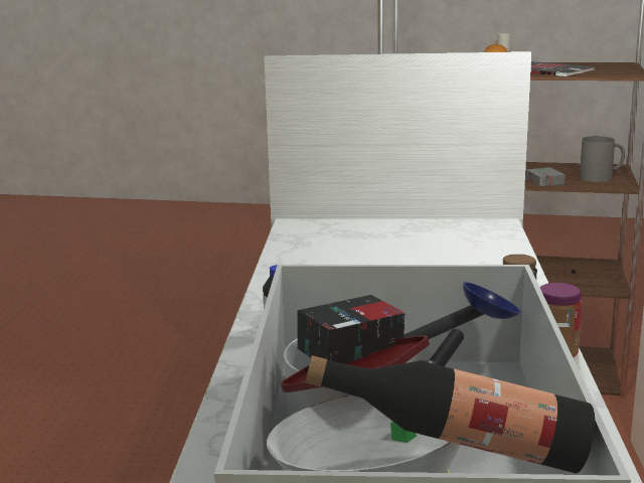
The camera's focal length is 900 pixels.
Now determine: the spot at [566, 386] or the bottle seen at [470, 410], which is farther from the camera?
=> the spot at [566, 386]
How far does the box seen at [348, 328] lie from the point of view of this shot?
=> 1.22 metres
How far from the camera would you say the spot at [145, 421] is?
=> 2.57 metres
